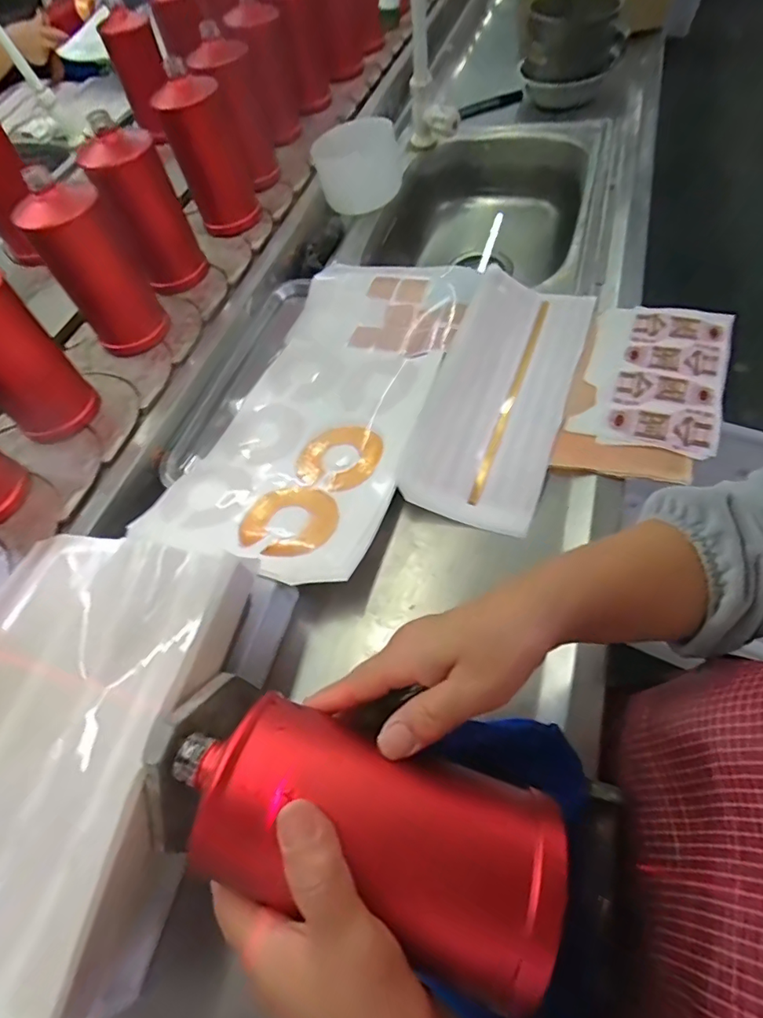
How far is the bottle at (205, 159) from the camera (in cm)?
69.5
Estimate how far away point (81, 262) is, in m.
0.54
